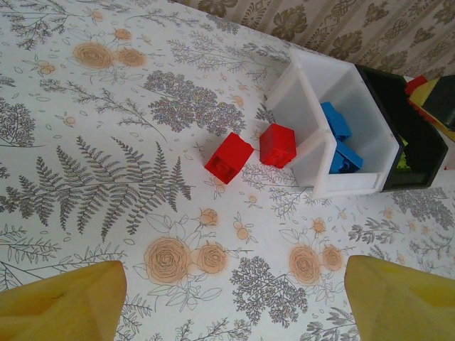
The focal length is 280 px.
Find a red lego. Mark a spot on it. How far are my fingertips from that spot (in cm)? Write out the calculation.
Where the fingertips would meet: pixel (235, 272), depth ≈ 9.4 cm
Red lego: pixel (231, 155), depth ≈ 28.3 cm
Ahead = object depth - fingertip depth = 28.3 - 9.4 = 18.9 cm
Right of the fingertips ≈ 0.0 cm
Down from the fingertips ≈ -5.0 cm
Total distance = √(ahead² + right² + down²) = √(18.9² + 0.0² + (-5.0)²) = 19.6 cm
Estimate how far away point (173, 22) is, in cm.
39.3
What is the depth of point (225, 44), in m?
0.42
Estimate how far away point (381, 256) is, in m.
0.35
